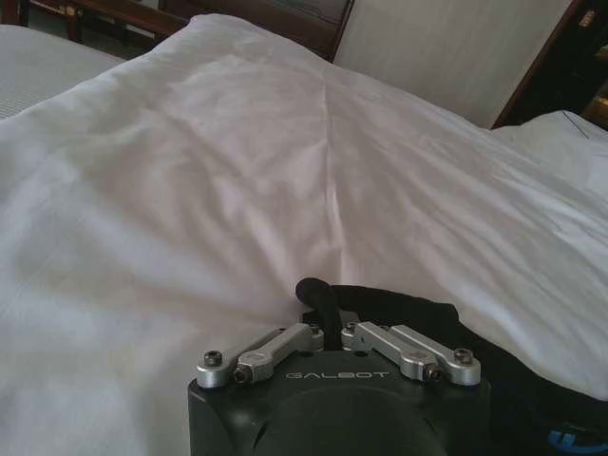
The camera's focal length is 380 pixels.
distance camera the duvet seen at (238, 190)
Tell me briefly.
It's 12.4 inches away.
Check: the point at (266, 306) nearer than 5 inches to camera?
No.
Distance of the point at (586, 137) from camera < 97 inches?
Yes.
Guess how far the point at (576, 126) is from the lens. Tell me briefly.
Close to 43.6 inches.
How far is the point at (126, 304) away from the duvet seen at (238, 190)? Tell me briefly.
About 6.0 inches, straight-line.
